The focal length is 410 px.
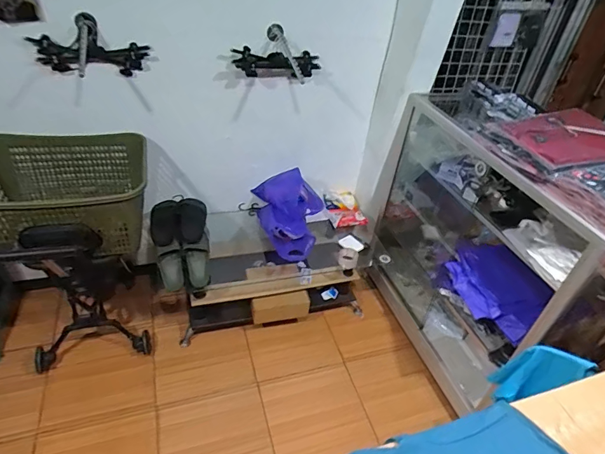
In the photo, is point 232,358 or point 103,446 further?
point 232,358

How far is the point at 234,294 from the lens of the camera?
1.764 meters

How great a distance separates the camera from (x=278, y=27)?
1.582 metres

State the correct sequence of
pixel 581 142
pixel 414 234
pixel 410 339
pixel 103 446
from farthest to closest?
pixel 414 234
pixel 410 339
pixel 103 446
pixel 581 142

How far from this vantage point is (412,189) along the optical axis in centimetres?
224.3

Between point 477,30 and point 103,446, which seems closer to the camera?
point 103,446

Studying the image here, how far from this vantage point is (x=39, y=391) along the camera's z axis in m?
1.642

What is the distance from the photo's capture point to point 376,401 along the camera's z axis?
67.00 inches

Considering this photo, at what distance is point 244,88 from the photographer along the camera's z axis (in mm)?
1618

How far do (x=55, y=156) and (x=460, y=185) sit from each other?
1562 mm

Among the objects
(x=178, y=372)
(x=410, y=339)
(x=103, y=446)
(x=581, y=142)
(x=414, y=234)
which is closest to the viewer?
(x=581, y=142)

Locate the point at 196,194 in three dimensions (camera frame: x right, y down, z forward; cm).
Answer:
(-45.9, -14.2, 182.3)

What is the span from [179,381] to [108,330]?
416 mm

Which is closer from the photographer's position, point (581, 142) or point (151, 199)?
point (581, 142)

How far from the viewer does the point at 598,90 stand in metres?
2.223

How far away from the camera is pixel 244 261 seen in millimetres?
2056

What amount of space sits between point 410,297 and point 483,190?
74.5 cm

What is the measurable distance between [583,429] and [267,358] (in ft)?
4.493

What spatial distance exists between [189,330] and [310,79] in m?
1.208

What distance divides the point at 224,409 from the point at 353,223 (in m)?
0.995

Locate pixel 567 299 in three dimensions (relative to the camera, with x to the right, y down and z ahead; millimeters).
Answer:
(747, 205, 1135)

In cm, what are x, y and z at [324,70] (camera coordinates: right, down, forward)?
(9.5, -66.0, 174.5)

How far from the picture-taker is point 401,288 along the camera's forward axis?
2.098 metres
